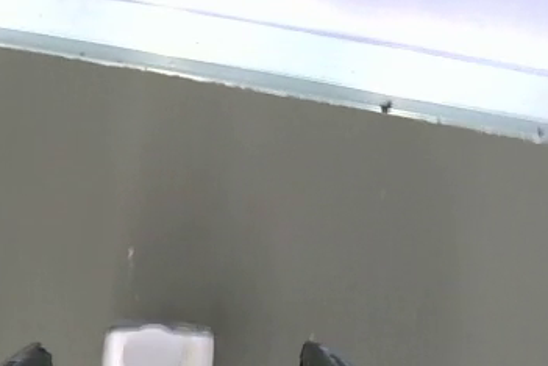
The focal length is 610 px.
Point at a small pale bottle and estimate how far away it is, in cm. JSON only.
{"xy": [158, 357], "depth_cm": 18.4}
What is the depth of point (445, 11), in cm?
22.3
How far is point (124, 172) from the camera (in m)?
0.231
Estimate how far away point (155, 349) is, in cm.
18.3
